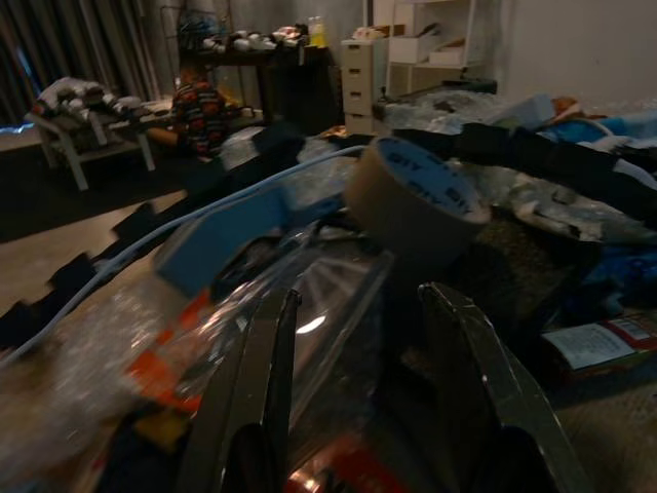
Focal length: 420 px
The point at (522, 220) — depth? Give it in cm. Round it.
Depth: 32 centimeters.
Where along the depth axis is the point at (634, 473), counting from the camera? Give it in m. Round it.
The point at (634, 473) sits about 0.19 meters away.
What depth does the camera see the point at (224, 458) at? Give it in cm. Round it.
It's roughly 6 centimeters from the lens.
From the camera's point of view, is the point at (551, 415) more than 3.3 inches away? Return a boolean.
false
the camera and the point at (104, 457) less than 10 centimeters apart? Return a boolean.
false
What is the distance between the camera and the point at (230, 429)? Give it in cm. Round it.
About 6 centimeters from the camera.
